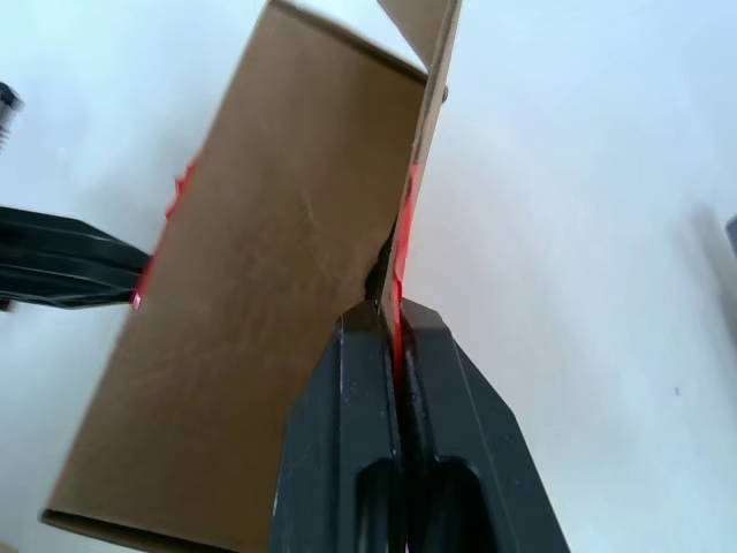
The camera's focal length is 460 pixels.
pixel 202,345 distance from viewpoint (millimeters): 115
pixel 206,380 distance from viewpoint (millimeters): 111
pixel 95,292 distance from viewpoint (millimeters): 151
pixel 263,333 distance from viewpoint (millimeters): 119
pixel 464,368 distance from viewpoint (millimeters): 68
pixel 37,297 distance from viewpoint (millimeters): 153
